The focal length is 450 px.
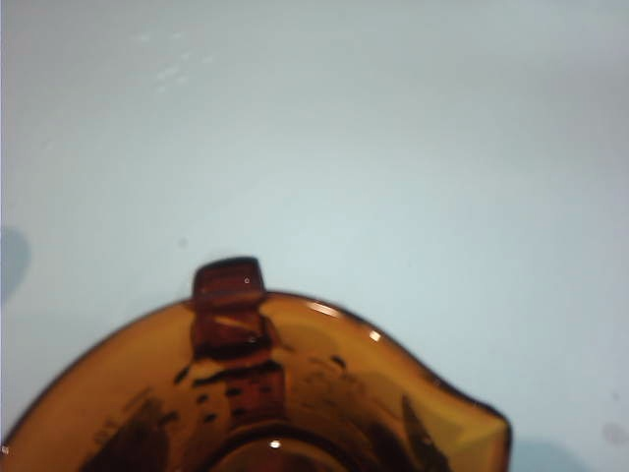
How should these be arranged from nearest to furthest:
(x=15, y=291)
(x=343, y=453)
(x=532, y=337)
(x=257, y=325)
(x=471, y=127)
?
(x=257, y=325) < (x=343, y=453) < (x=532, y=337) < (x=15, y=291) < (x=471, y=127)

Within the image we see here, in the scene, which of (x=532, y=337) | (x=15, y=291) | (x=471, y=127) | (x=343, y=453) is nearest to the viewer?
(x=343, y=453)

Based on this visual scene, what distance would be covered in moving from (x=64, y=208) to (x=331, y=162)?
0.346 ft

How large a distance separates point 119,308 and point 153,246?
2.5cm

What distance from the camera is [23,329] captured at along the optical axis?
142 millimetres

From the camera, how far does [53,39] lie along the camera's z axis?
0.262 metres

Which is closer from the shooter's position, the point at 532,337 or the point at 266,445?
the point at 266,445

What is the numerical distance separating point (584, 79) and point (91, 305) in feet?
0.707

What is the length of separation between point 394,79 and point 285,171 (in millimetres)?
75

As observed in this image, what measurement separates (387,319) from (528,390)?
0.134 ft

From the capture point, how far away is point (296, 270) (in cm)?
14.7

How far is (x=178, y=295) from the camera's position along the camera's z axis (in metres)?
0.145

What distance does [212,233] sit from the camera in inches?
6.28

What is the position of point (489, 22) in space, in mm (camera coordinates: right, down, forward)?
(87, -109, 231)

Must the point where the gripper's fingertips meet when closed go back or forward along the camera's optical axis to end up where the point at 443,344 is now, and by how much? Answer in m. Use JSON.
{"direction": "forward", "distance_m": 0.032}

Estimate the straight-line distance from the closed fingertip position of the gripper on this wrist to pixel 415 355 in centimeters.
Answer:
4.7

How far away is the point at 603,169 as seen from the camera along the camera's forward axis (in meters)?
0.162

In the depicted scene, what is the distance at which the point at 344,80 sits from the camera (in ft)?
0.694

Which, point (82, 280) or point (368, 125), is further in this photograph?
point (368, 125)

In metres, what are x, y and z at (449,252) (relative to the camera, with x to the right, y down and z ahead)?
(0.042, 0.006, 0.146)

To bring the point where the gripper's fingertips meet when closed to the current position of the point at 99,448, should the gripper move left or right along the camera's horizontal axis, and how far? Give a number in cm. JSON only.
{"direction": "left", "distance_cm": 2.2}

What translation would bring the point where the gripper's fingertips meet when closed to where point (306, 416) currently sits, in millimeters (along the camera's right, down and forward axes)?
(6, -2, -8)

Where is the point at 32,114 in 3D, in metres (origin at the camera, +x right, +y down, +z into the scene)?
(-0.138, -0.058, 0.216)

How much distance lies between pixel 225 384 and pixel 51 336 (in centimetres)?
9.2

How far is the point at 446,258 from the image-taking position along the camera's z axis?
14.5 centimetres

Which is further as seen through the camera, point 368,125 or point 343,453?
point 368,125

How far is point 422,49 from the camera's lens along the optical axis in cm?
22.1
